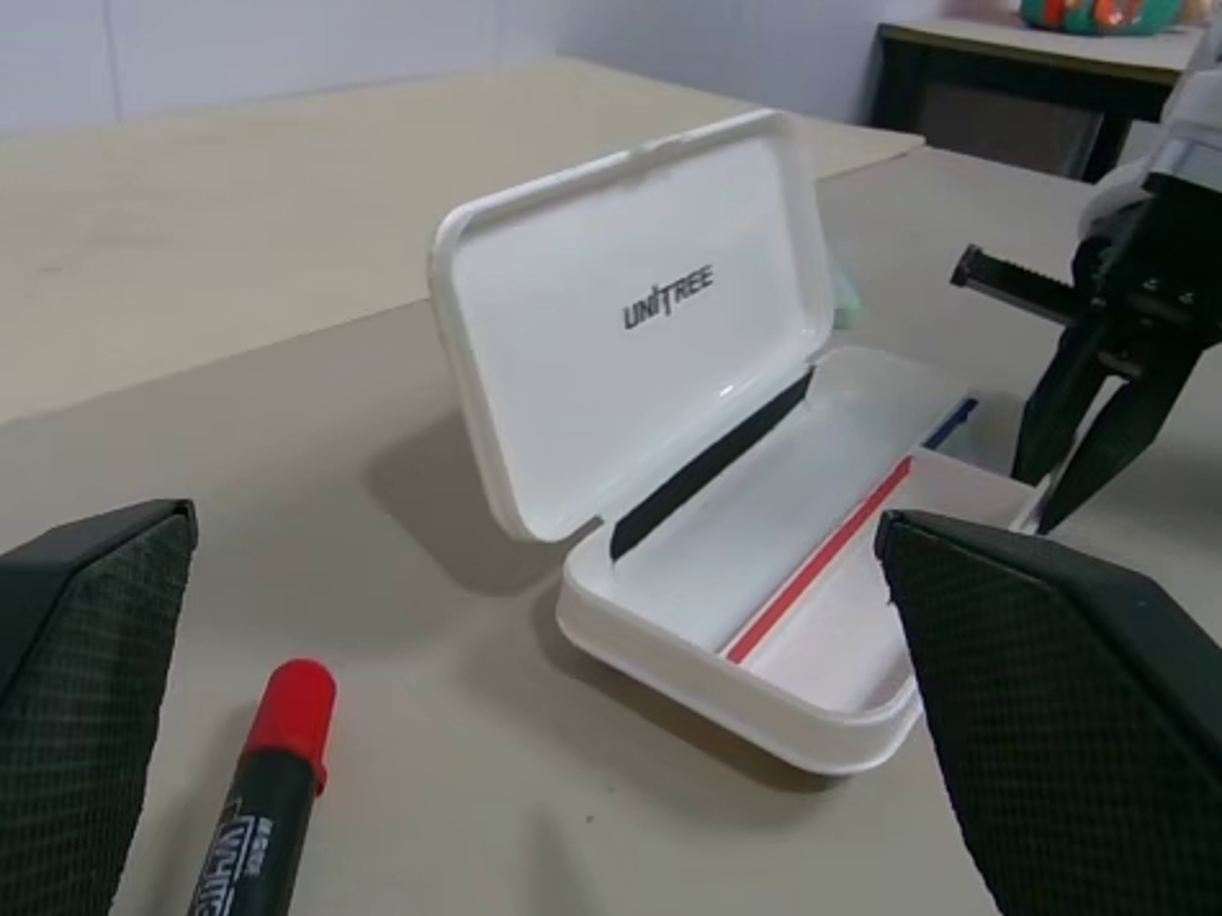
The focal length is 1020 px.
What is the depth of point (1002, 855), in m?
0.08
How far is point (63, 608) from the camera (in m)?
0.07
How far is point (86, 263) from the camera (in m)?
0.48
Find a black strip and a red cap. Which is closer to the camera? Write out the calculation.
Black strip: pixel (683, 487), depth: about 30.3 cm
Red cap: pixel (294, 716), depth: about 22.0 cm
Depths: 22.0 < 30.3
Closer: red cap
